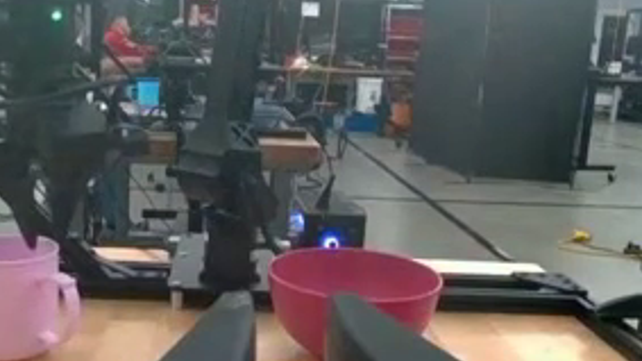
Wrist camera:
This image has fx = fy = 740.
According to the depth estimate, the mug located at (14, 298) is 1.9 feet from the camera.
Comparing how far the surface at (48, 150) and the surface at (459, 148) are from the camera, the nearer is the surface at (48, 150).
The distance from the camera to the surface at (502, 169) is 19.1 feet.
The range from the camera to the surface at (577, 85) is 18.9 feet.
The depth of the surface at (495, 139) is 19.0 feet.
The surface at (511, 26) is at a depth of 18.3 feet.
